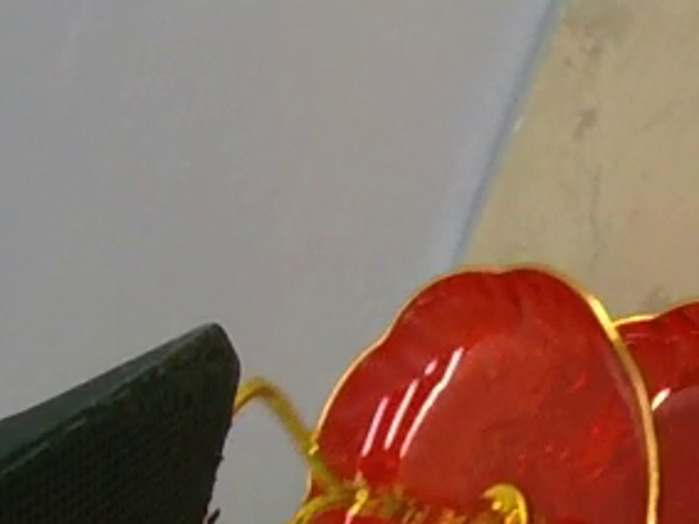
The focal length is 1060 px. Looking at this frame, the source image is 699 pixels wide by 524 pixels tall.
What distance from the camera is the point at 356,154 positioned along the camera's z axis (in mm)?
748

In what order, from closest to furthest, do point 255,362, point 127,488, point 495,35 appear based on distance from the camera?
point 127,488
point 255,362
point 495,35

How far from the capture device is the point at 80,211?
2.201ft

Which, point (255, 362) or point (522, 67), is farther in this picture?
point (522, 67)

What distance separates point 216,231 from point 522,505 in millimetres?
412

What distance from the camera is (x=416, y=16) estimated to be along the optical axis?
2.480 feet

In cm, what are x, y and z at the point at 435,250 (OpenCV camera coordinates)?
(6.4, -0.8, 78.9)

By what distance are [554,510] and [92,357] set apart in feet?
1.369

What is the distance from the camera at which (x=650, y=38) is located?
682 mm

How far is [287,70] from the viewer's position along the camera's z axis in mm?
717

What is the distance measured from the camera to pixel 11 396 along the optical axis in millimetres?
670

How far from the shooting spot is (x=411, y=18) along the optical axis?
75.5cm

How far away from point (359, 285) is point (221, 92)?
163 mm

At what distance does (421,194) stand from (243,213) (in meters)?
0.131

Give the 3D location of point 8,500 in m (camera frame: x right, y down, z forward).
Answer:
(-0.029, 0.021, 0.107)

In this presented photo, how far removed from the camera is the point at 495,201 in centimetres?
75.1

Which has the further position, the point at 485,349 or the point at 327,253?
the point at 327,253

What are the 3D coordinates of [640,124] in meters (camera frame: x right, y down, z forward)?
(0.186, -0.088, 0.663)

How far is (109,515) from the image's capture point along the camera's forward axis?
125mm

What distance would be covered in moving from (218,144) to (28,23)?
0.419ft

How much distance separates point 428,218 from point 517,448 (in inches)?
17.80

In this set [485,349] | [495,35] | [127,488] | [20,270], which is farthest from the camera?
[495,35]
